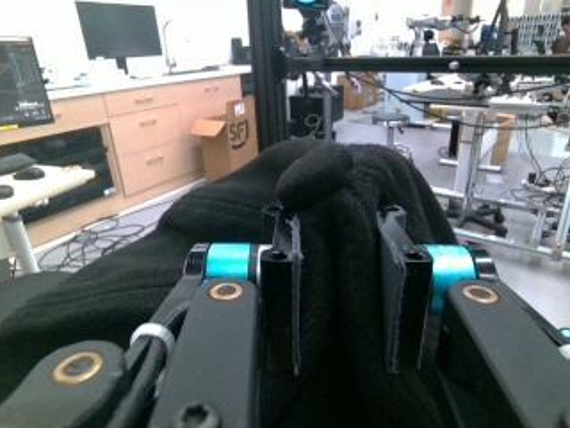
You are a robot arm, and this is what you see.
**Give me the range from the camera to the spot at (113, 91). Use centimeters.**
about 250.0 cm

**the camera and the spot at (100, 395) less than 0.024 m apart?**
no

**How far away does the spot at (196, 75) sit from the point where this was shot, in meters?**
about 3.011 m

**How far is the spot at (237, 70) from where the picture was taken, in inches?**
about 135.3 in

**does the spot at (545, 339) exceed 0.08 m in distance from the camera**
no

